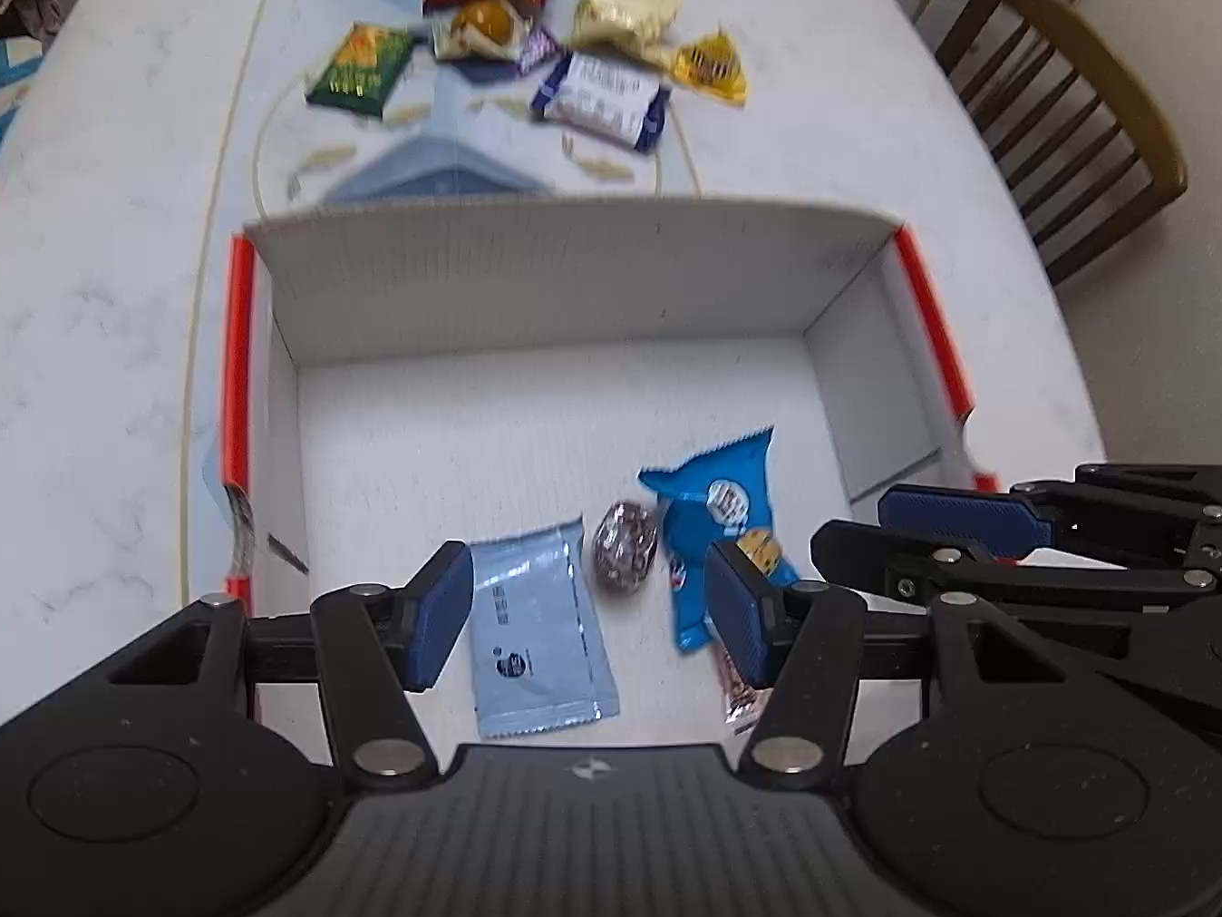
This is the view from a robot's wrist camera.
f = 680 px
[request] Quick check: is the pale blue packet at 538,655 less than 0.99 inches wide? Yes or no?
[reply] No
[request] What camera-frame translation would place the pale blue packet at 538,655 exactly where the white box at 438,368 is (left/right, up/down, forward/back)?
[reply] 2.0 inches left / 4.7 inches up / 2.2 inches forward
